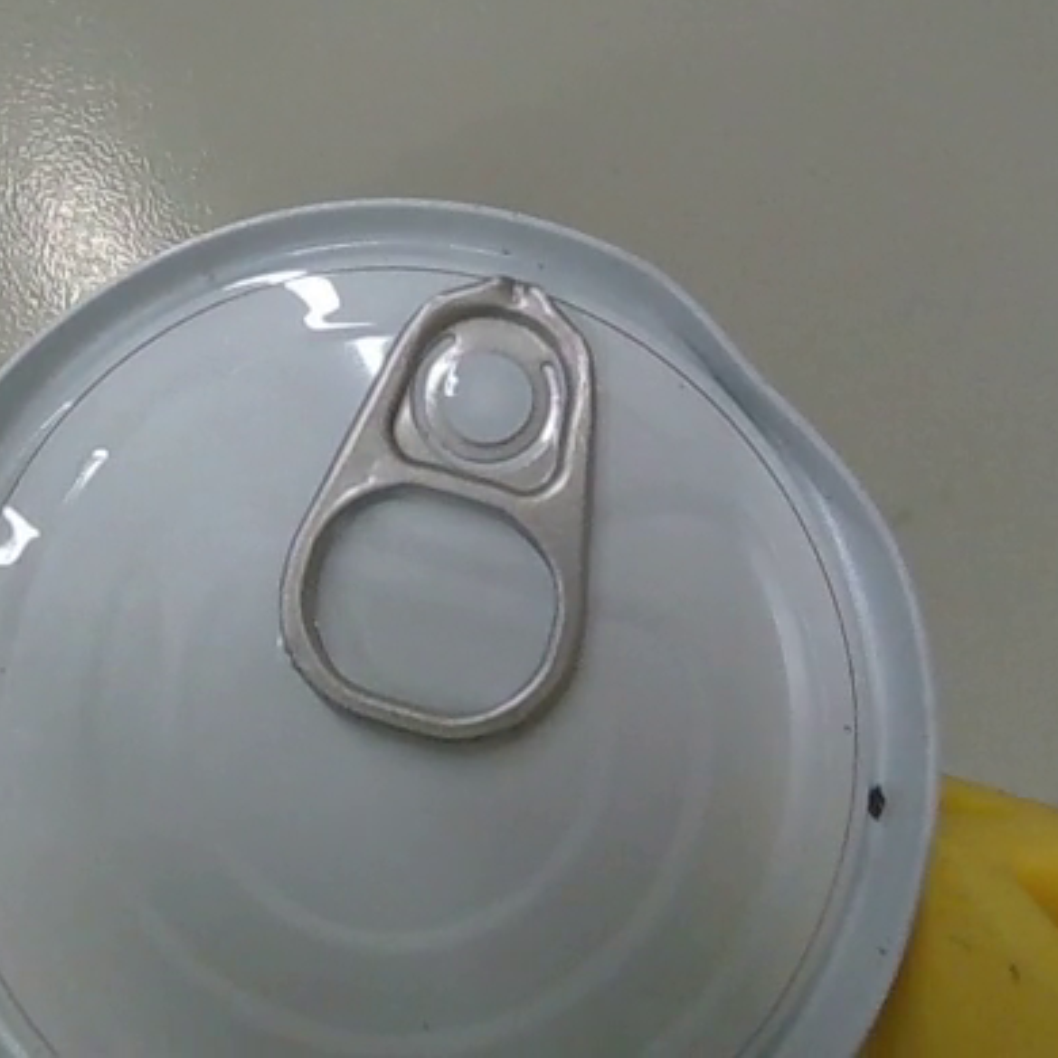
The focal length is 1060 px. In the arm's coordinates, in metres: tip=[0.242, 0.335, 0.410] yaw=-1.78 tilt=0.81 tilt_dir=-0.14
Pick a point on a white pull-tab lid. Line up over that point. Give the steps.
White pull-tab lid: pixel (394, 706)
Going straight down, the gripper lands at: (387, 809)
Error right in the image ≈ 0.002 m
Error up in the image ≈ 0.006 m
Image right, in the arm's axes = (cos(yaw), sin(yaw)) = (cos(-1.78), sin(-1.78)) = (-0.208, -0.978)
Image up, in the arm's axes = (-sin(yaw), cos(yaw)) = (0.978, -0.208)
Move = error right · image right + error up · image up = 0.002 · (-0.208, -0.978) + 0.006 · (0.978, -0.208) = (0.005, -0.003) m
Goal = tip + move = (0.242, 0.335) + (0.005, -0.003) = (0.247, 0.332) m
Distance to move = √(0.005² + (-0.003)²) = 0.006 m
Lined up before the move (within 0.02 m)? 0.006 < 0.02, so yes
